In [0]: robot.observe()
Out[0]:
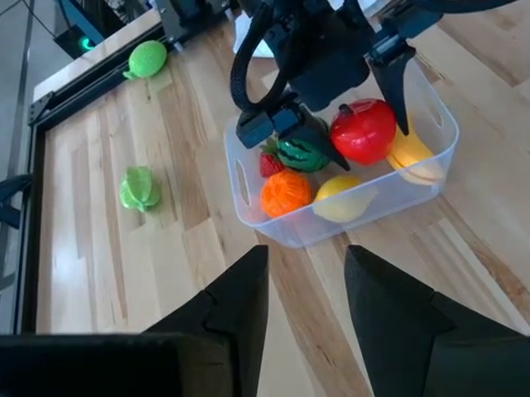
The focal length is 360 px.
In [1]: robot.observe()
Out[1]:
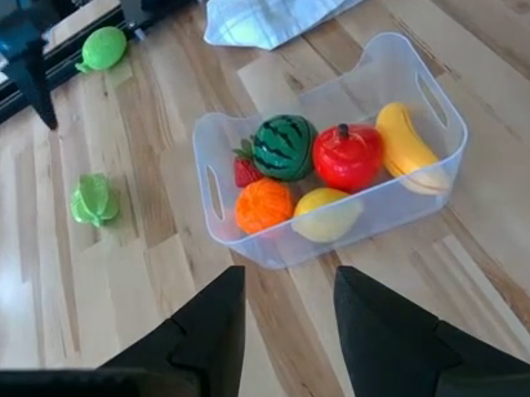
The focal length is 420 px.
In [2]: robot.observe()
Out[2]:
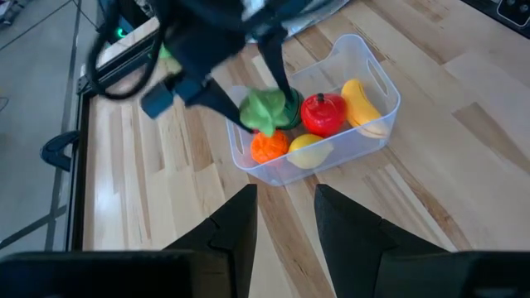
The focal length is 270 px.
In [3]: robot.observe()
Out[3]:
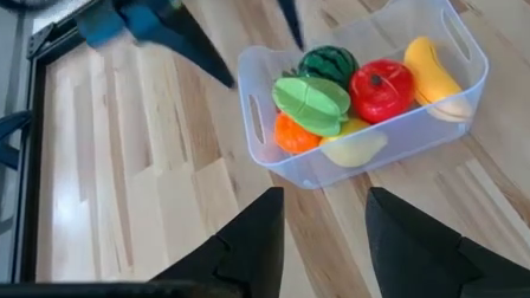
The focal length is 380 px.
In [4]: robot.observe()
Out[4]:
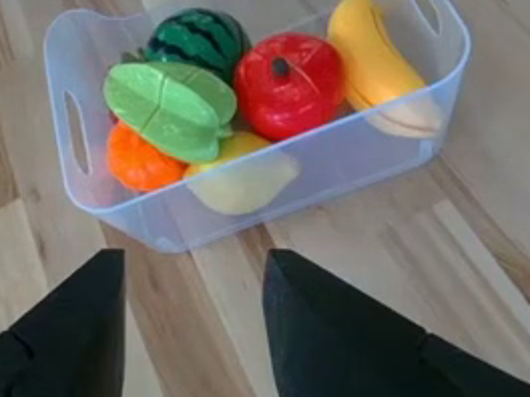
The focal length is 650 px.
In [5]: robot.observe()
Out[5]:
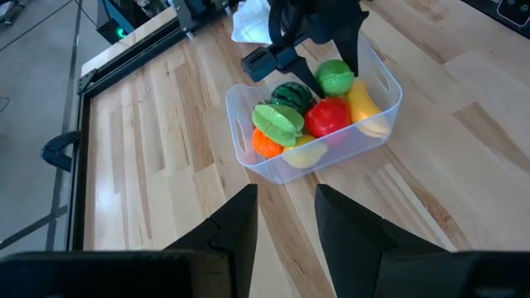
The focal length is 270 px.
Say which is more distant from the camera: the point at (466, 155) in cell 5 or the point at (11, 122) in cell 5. the point at (11, 122) in cell 5
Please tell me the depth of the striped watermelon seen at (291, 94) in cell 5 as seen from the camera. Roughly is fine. ~35 centimeters
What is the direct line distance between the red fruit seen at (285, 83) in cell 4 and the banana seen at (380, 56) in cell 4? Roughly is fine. ~5 centimeters
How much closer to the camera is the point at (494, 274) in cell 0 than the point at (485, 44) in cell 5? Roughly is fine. 7 centimeters
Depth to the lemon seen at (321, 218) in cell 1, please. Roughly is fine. ~30 centimeters
